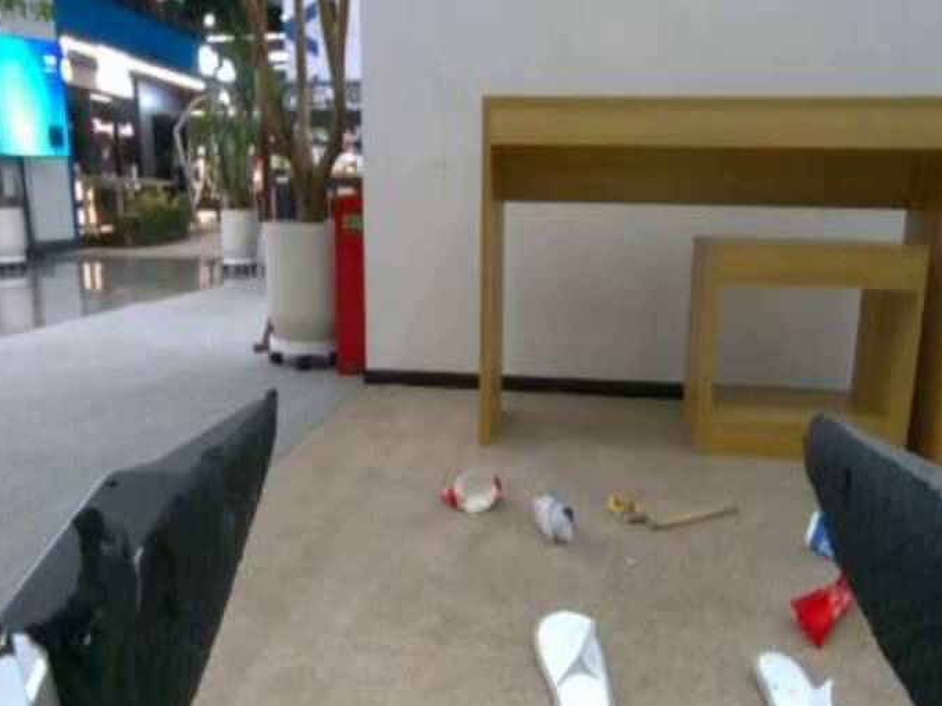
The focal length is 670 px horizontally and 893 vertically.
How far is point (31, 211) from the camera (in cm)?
664.2
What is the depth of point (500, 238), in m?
2.102
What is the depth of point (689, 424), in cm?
210.7
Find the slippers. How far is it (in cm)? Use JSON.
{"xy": [574, 669], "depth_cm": 98.1}
